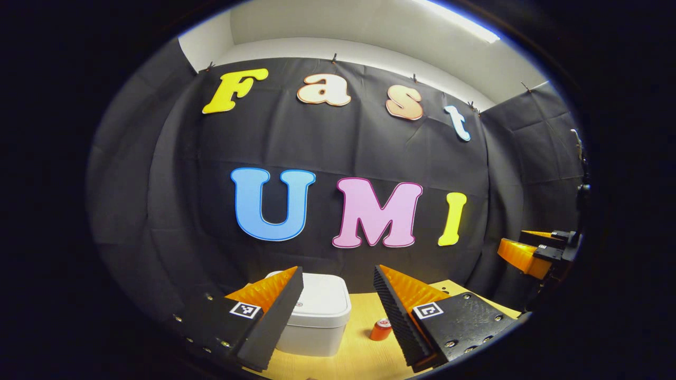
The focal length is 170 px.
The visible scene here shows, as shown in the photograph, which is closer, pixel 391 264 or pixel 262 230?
pixel 262 230

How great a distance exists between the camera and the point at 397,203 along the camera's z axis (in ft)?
2.12

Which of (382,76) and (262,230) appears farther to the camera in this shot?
(382,76)

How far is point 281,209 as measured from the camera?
1.954 feet

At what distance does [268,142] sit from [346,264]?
64.4 cm

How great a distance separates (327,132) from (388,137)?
0.26m

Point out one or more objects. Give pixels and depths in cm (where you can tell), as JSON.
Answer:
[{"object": "red pop can", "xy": [380, 330]}, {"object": "white bin", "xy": [317, 316], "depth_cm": 25.2}, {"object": "wooden desktop", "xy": [359, 353]}]

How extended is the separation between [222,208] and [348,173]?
534 mm

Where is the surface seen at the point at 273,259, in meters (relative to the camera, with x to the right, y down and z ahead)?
(-0.270, 0.301, 0.610)

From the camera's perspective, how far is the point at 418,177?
657 millimetres

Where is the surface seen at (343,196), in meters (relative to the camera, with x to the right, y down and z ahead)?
(0.015, 0.003, 0.627)

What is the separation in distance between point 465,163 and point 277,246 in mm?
997

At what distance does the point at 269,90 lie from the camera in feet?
1.94

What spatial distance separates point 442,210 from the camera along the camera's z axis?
2.204ft

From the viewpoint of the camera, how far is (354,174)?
2.065 ft

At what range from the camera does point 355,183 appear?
0.63 metres

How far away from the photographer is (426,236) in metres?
0.67
